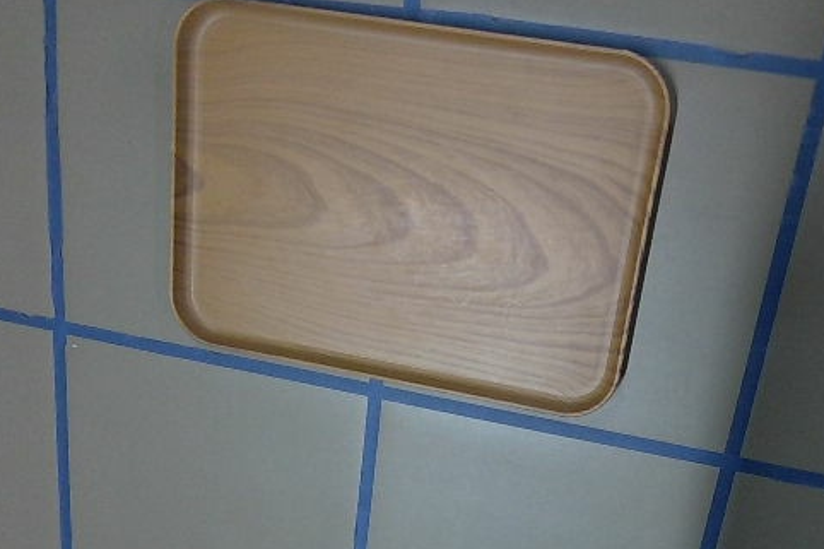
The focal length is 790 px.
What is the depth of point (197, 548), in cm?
60.5
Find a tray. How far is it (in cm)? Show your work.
Pixel: (414, 200)
Edge pixels: (175, 172), (646, 239)
Span in pixels = sqrt((646 - 175)^2 + (239 - 172)^2) = 476 px
Real span: about 30.9 cm
Distance = focal length * real span / span in pixels = 790 * 30.9 / 476 = 51.3 cm
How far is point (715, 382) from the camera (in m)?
0.495
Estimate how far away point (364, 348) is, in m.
0.531
